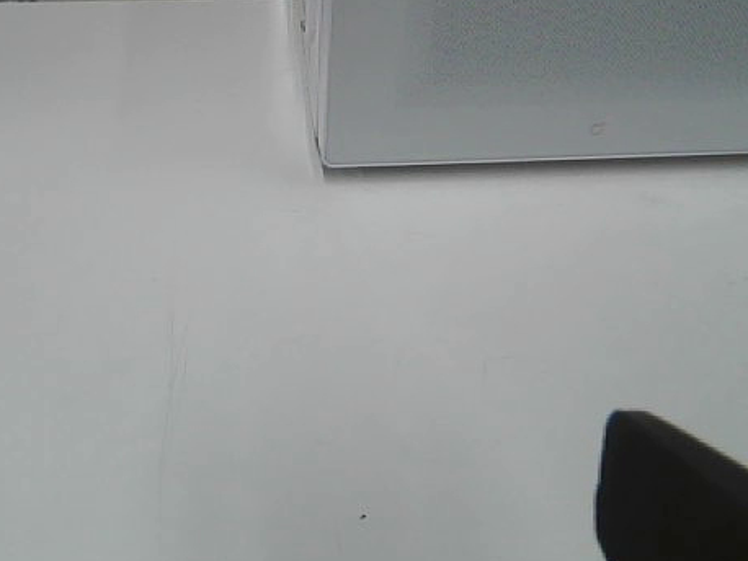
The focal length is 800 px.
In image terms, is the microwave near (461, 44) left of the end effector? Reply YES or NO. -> NO
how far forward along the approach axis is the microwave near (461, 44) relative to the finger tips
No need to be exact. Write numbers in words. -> three hundred eighty-four millimetres
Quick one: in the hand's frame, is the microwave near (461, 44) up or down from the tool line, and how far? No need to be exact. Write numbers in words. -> up thirty-seven millimetres
